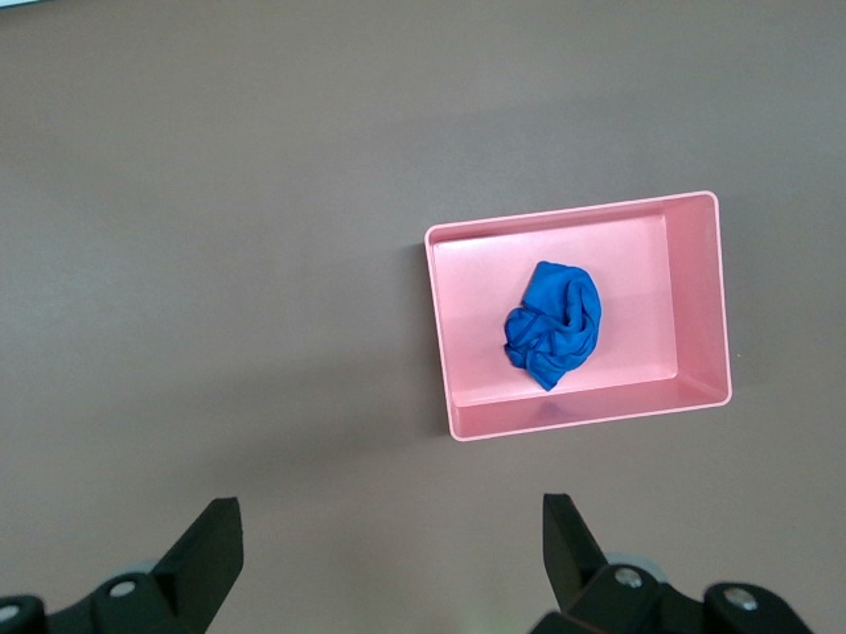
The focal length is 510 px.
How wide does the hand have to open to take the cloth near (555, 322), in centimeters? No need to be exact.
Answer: It measures about 10 centimeters.
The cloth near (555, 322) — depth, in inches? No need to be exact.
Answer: 24 inches, roughly.
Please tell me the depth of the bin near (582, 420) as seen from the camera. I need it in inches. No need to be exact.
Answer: It's 23 inches away.
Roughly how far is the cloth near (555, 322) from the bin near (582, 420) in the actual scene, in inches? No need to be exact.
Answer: Close to 5 inches.
